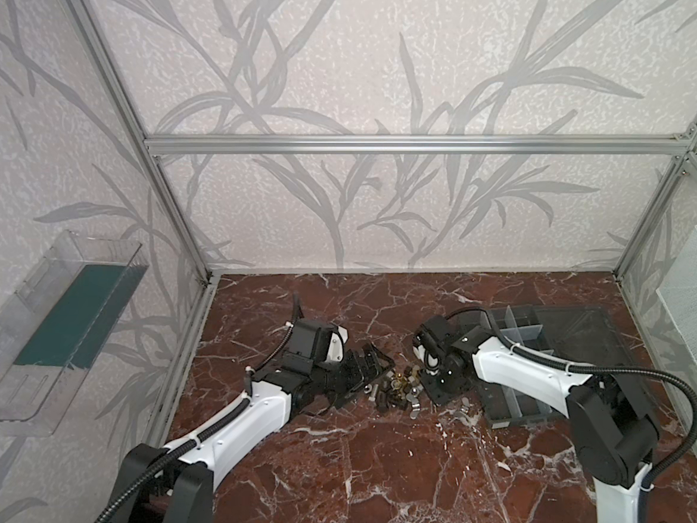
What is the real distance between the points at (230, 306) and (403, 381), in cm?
51.9
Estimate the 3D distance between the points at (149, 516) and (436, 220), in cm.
91.4
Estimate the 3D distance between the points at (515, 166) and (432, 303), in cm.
39.5
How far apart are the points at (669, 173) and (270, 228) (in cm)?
99.3
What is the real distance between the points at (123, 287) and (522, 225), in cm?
93.2
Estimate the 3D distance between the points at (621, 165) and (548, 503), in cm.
78.0
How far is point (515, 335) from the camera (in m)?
1.055
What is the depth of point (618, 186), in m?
1.082
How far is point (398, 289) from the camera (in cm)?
120.3
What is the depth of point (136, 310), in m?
0.979
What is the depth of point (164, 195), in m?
1.038
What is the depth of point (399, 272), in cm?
124.8
